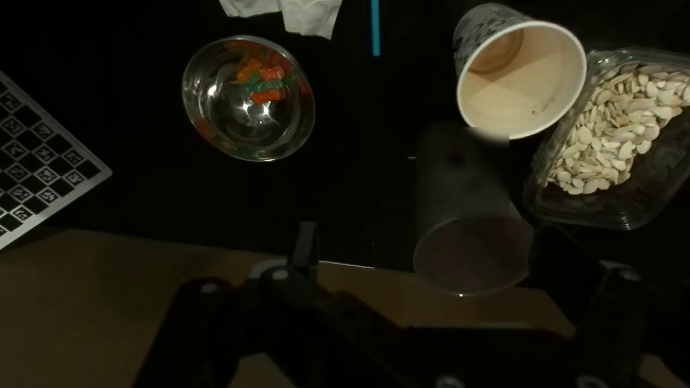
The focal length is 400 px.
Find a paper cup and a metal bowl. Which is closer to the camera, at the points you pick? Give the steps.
Paper cup: at (531, 81), depth ≈ 34.3 cm
Metal bowl: at (248, 129), depth ≈ 39.4 cm
Compare the depths: 34.3 < 39.4
Answer: paper cup
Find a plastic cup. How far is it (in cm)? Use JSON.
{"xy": [470, 256], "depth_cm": 31.0}
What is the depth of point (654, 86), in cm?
36.6
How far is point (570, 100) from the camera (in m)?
0.293
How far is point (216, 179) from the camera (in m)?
0.487
